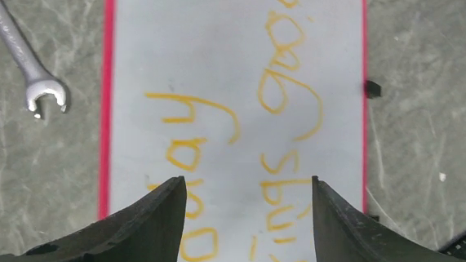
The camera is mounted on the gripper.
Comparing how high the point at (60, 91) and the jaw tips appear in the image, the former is higher.
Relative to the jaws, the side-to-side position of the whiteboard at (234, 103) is 0.02 m to the left.
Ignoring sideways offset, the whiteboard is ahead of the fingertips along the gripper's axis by 0.13 m.
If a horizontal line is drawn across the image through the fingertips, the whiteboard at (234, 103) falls above it.
